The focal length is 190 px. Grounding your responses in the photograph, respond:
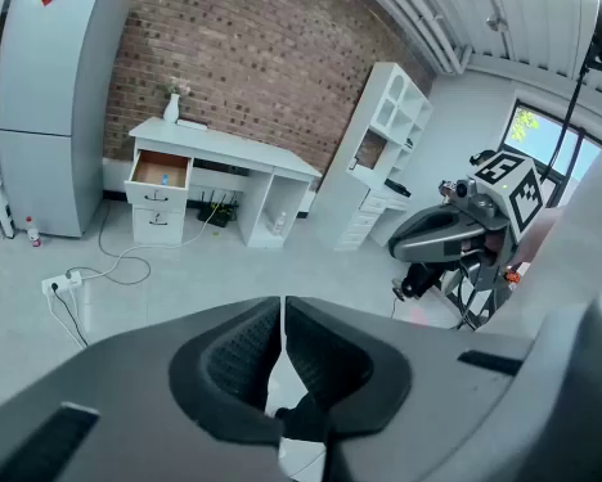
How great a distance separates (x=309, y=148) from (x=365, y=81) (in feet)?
3.487

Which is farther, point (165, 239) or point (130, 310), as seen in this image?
point (165, 239)

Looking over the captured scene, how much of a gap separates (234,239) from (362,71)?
7.408ft

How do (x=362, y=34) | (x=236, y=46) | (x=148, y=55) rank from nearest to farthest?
1. (x=148, y=55)
2. (x=236, y=46)
3. (x=362, y=34)

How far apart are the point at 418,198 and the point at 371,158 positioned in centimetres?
87.6

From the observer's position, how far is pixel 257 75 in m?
1.246

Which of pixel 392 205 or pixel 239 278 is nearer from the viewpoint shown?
pixel 239 278

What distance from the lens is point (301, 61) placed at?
1.311 m

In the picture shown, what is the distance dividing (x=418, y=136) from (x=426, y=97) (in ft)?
2.633

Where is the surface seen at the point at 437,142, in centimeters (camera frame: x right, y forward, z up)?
(195.4, 222.4, 129.3)

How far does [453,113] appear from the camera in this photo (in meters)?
2.009

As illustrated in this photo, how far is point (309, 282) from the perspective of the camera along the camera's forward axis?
1.678 meters

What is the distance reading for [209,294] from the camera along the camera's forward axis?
117.3 centimetres

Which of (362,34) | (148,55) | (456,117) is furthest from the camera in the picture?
(456,117)

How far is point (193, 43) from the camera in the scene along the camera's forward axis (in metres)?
0.849

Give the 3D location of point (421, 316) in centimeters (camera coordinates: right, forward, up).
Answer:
(125.3, 189.3, -82.4)

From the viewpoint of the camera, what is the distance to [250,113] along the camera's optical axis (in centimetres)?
144.8

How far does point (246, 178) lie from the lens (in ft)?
5.616

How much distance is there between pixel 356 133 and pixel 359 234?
1.154 meters

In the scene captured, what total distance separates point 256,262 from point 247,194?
0.631 m

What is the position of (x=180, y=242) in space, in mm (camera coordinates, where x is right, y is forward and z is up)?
(-908, 1333, -35)

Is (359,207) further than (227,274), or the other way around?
(359,207)

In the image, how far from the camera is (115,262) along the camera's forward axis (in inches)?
37.97
